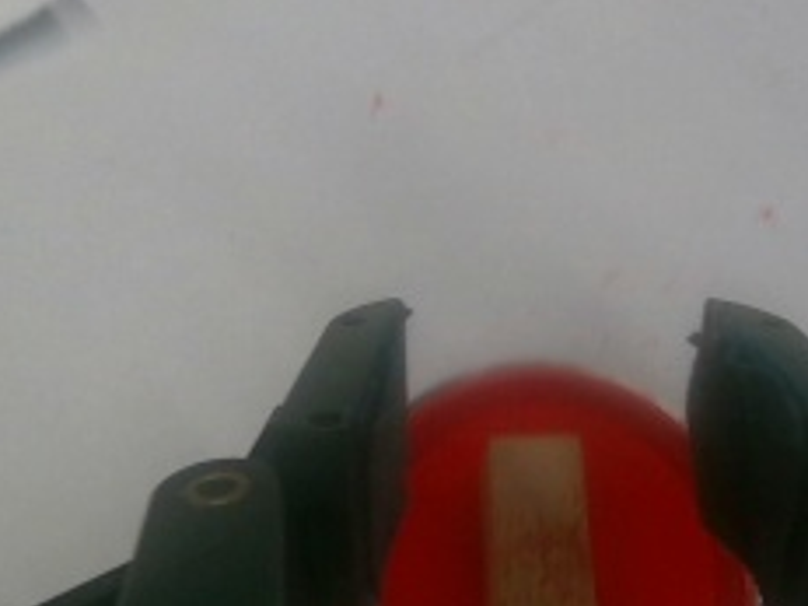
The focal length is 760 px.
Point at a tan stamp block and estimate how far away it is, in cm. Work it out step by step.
Pixel: (543, 555)
Opposite edges: (488, 557), (589, 554)
Apparent size = sqrt((589 - 488)^2 + (557 - 554)^2) = 101 px
True size ≈ 1.5 cm
Distance from the camera = focal length * true size / apparent size = 760 * 1.5 / 101 = 11.3 cm
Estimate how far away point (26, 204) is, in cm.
16.8
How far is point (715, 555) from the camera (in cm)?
13.9
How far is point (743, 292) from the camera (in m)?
0.181
